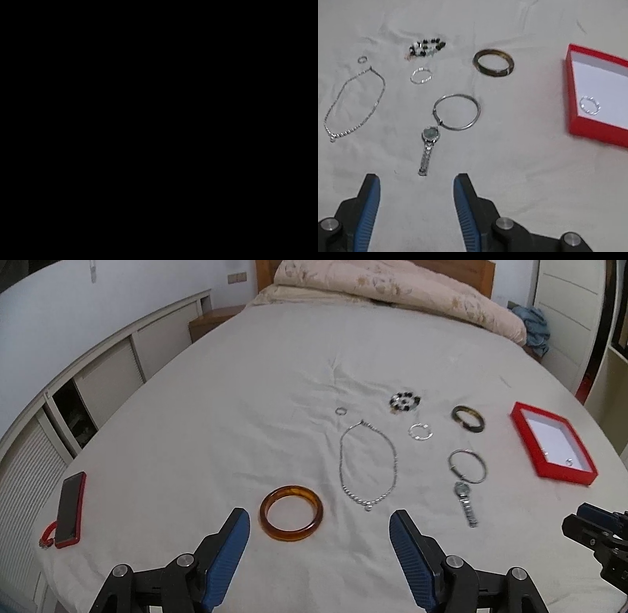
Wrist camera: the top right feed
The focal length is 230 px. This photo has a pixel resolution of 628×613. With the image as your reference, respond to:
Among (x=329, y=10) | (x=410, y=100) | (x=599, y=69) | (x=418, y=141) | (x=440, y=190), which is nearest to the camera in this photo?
(x=440, y=190)

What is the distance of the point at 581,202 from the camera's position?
0.844ft

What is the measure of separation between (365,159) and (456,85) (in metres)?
0.186

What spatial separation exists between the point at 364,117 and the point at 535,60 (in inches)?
12.96

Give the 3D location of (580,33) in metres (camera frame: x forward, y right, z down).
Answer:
(0.540, 0.298, -0.233)

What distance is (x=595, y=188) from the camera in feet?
0.880

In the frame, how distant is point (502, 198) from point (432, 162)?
0.097 metres

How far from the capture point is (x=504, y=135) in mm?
316

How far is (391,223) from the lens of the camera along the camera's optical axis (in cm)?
22.7

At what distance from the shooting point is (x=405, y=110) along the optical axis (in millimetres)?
336

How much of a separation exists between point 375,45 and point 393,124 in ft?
0.790

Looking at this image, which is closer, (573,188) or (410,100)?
(573,188)

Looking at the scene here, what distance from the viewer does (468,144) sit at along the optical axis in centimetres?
30.3

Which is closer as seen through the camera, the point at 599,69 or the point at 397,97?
the point at 397,97

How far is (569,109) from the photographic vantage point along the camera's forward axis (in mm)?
346

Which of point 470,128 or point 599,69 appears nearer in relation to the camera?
point 470,128

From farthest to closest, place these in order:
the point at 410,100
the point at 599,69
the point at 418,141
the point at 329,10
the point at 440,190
the point at 329,10 > the point at 599,69 > the point at 410,100 > the point at 418,141 > the point at 440,190

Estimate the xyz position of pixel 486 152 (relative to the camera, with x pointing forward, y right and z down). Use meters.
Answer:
(0.297, 0.018, 0.033)

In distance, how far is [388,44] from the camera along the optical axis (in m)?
0.455

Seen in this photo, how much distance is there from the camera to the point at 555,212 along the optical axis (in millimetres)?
249

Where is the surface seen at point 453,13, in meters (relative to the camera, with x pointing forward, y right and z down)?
(0.567, -0.039, -0.296)

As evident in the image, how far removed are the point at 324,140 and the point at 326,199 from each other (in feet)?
0.321

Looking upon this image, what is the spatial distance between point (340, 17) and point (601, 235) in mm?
805
